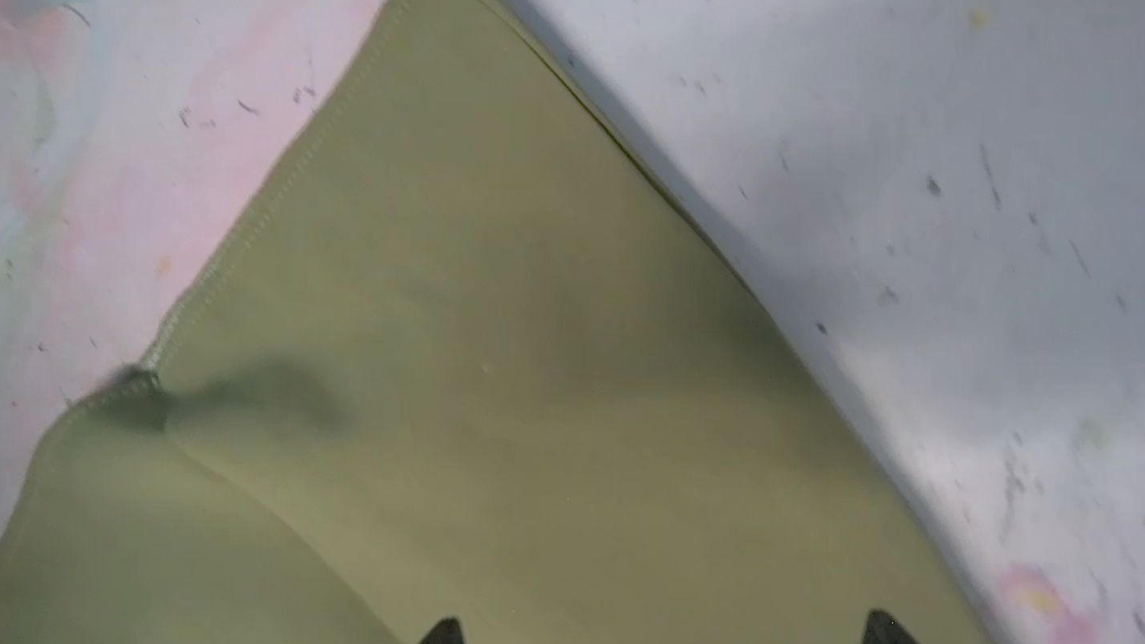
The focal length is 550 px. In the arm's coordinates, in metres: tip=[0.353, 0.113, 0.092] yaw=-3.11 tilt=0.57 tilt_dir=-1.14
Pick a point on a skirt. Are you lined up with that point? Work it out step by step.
Skirt: at (498, 370)
Where the gripper would land: (709, 516)
Gap right in the image: about -0.071 m
Gap up in the image: about 0.042 m
Image right, in the arm's axes = (cos(yaw), sin(yaw)) = (cos(-3.11), sin(-3.11)) = (-1.000, -0.032)
Image up, in the arm's axes = (-sin(yaw), cos(yaw)) = (0.032, -1.000)
Move = gap right * image right + gap up * image up = -0.071 * (-1.000, -0.032) + 0.042 * (0.032, -1.000) = (0.072, -0.040) m
New position = tip + move = (0.353, 0.113) + (0.072, -0.040) = (0.425, 0.073) m
Distance to move = sqrt(0.072^2 + (-0.040)^2) = 0.082 m
Lined up (within 0.02 m)? 0.082 >= 0.02, so no
